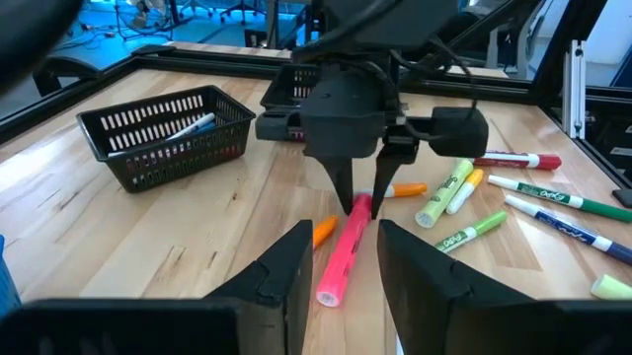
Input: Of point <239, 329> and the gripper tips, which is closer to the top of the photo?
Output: The gripper tips.
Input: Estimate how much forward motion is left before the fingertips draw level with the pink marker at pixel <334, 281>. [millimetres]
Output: Around 95 millimetres.
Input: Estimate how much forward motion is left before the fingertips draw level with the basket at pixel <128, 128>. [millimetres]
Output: Around 264 millimetres.
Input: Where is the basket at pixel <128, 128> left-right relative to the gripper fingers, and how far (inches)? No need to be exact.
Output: 9 inches left.
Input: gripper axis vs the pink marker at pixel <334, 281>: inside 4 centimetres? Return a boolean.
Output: False
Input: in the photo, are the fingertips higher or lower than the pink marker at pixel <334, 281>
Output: Higher.
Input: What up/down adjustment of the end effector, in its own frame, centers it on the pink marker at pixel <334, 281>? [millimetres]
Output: 91 millimetres down.
